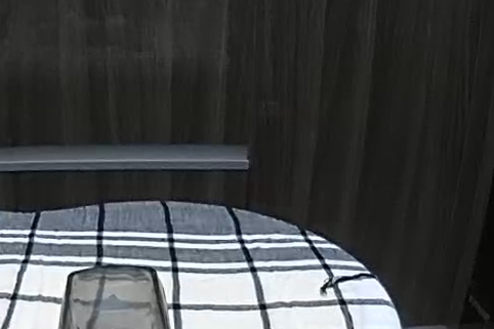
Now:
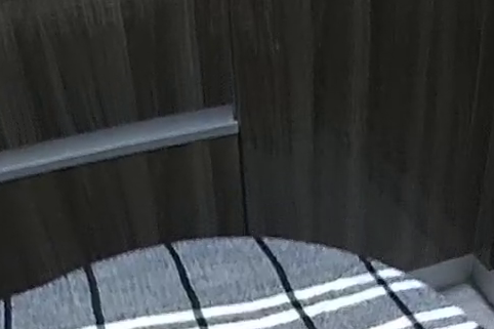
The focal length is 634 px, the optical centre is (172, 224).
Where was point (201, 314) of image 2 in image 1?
[172, 236]
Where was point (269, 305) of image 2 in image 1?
[221, 239]
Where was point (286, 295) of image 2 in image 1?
[236, 236]
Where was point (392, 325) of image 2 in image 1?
[306, 263]
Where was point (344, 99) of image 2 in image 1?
[341, 160]
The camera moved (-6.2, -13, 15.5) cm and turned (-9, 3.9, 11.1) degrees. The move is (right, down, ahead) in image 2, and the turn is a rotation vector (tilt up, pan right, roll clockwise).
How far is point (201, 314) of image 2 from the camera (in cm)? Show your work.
In image 1: (172, 236)
Lens distortion: small
Without the rotation = (172, 236) rotated by (9, -3.9, -11.1) degrees = (121, 140)
Shift in y = 140 − 314 = -174 px
Pixels from centre = 140 − 224 = -84 px
Depth = (focal length × move down − pixels from centre × move ahead) / shift = (634 × (-13) − (-84) × 15.5) / (-174) = (-8242 − (-1302)) / (-174) = -6940 / (-174) = 39.9 cm
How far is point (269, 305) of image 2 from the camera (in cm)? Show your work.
In image 1: (221, 239)
Lens distortion: small
Without the rotation = (221, 239) rotated by (9, -3.9, -11.1) degrees = (170, 134)
Shift in y = 134 − 305 = -171 px
Pixels from centre = 134 − 224 = -90 px
Depth = (focal length × move down − pixels from centre × move ahead) / shift = (634 × (-13) − (-90) × 15.5) / (-171) = (-8242 − (-1395)) / (-171) = -6847 / (-171) = 40.0 cm
